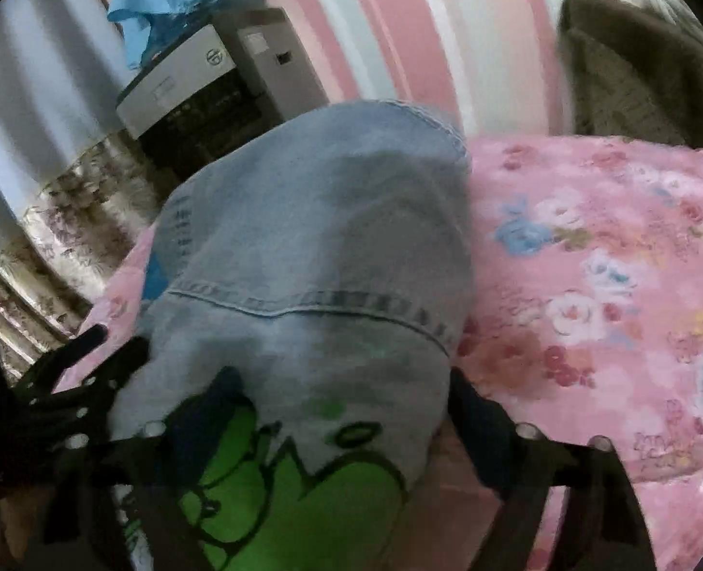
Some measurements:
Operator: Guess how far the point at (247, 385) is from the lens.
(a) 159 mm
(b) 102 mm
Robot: (b) 102 mm
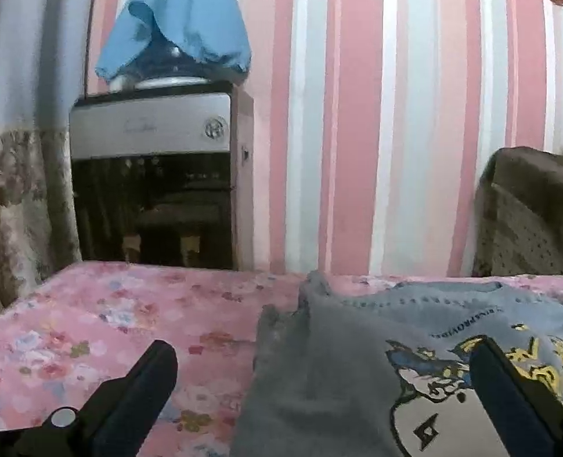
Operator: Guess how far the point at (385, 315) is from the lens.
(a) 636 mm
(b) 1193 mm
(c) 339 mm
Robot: (c) 339 mm
